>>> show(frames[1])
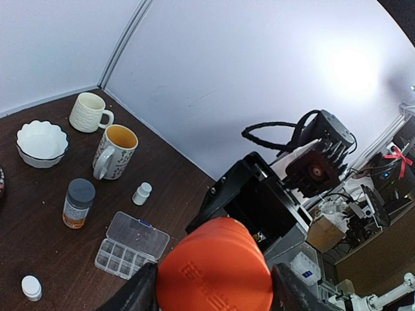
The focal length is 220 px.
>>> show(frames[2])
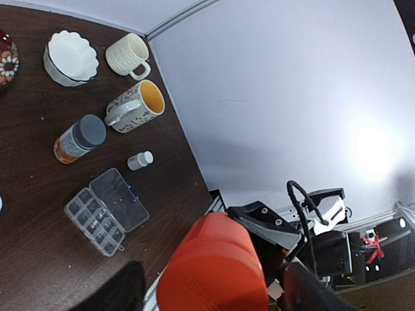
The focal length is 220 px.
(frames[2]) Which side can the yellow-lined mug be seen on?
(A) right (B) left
(B)
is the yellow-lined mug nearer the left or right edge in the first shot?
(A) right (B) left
(B)
